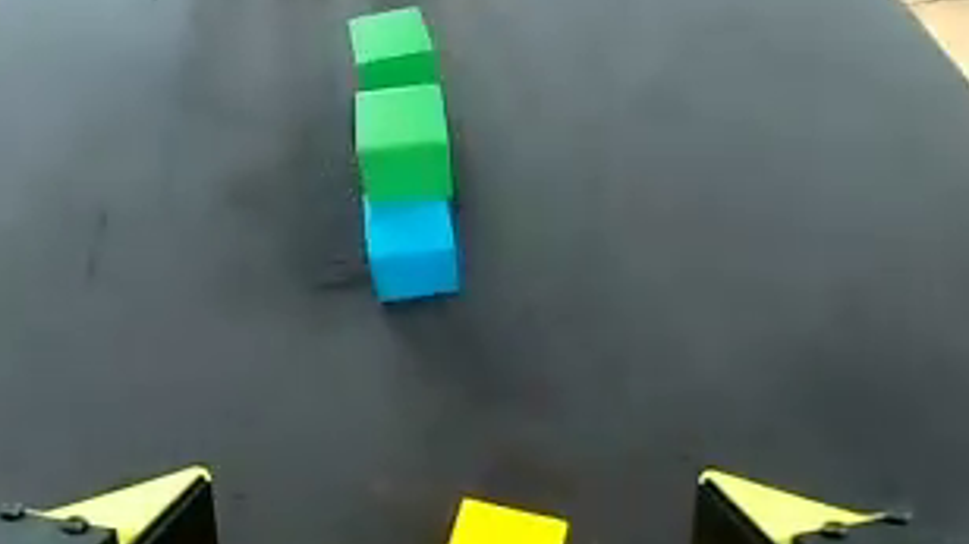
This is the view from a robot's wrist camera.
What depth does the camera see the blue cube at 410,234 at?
23.1 cm

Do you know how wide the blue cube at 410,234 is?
3.0 cm

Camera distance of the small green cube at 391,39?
25.0 cm

